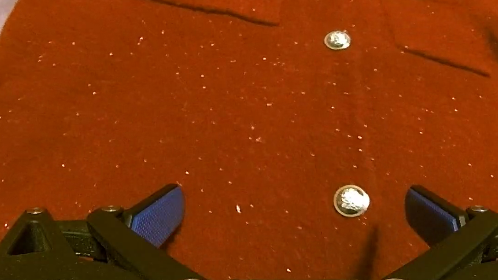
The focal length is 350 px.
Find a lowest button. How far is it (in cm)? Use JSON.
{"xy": [351, 200], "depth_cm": 17.4}
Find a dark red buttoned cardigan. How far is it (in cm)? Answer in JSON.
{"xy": [219, 85], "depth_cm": 19.1}
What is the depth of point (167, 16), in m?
0.20
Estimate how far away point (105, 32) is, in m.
0.18
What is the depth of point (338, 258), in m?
0.16
